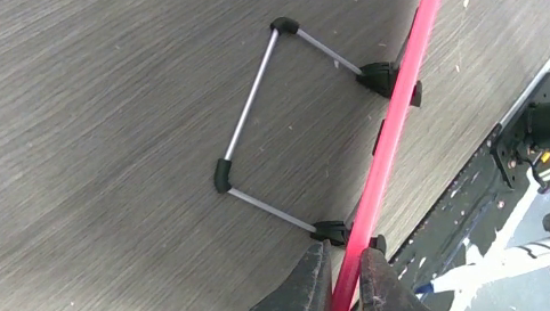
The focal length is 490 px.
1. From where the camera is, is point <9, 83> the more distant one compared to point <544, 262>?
Yes
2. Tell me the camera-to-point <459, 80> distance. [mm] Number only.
562
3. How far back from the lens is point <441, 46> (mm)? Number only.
547
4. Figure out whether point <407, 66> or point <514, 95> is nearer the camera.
point <407, 66>
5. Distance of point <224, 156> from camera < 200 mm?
No
